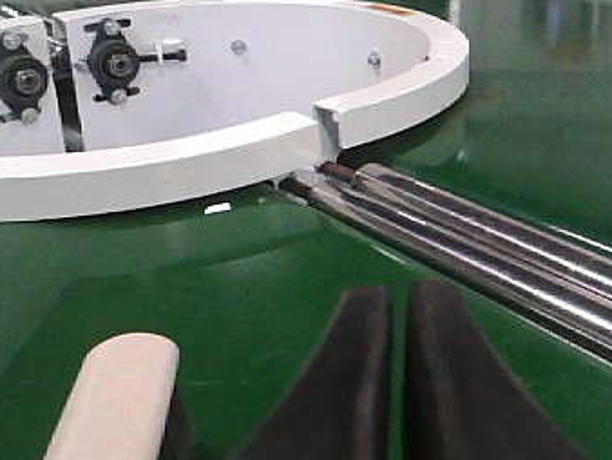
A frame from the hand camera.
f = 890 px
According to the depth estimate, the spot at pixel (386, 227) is 596 mm from the camera.
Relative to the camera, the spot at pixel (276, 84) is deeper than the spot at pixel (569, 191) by 528 mm.
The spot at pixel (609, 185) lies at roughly 628 mm from the camera.
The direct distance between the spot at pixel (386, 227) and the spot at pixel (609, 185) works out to 170 mm.
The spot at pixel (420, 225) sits 593 mm from the camera.
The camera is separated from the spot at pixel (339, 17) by 1082 mm.
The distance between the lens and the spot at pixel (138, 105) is 1163 mm.
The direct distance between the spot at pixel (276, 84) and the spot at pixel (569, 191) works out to 598 mm.
